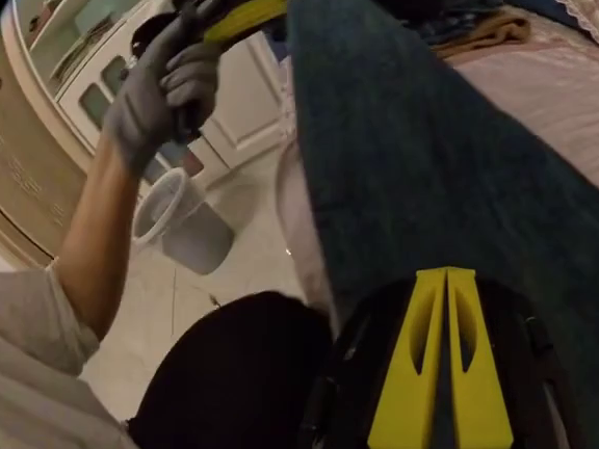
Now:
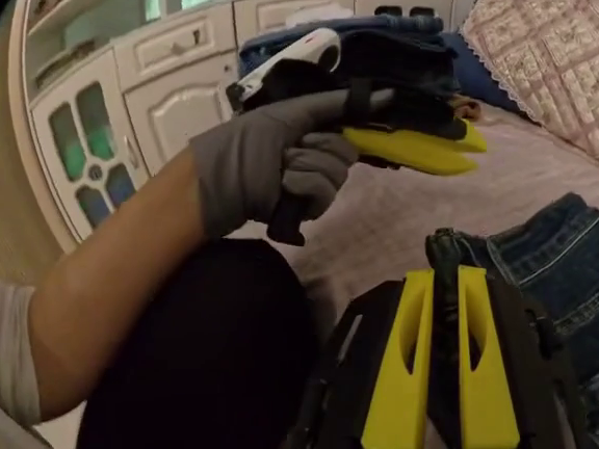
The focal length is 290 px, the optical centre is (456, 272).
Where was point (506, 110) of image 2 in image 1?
[566, 26]
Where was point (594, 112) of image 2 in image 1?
out of view
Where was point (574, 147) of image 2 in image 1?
out of view
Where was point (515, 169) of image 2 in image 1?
[560, 114]
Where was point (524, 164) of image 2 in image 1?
[575, 107]
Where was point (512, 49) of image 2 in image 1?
out of view
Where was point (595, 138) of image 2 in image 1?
out of view
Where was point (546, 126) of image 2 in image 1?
out of view
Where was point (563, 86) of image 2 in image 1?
out of view
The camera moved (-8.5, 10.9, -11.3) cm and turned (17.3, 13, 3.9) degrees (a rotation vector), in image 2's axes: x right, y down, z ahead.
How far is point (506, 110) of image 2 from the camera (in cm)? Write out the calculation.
In image 1: (566, 26)
Lens distortion: too large to triangulate
Depth by eye: about 101.2 cm
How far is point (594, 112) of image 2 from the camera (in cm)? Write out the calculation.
In image 1: out of view, so can't triangulate
Depth by eye: about 72.2 cm
